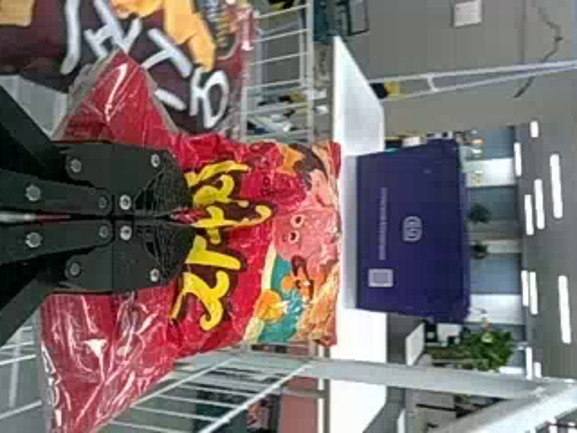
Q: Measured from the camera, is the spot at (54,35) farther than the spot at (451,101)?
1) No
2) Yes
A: 1
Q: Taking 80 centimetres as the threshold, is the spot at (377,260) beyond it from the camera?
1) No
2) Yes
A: 2
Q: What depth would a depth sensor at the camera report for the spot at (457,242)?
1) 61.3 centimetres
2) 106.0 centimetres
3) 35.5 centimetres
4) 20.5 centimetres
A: 2
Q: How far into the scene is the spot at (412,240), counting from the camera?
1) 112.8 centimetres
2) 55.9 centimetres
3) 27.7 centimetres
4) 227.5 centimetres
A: 1
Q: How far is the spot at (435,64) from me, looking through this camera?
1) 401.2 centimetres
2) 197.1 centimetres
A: 2
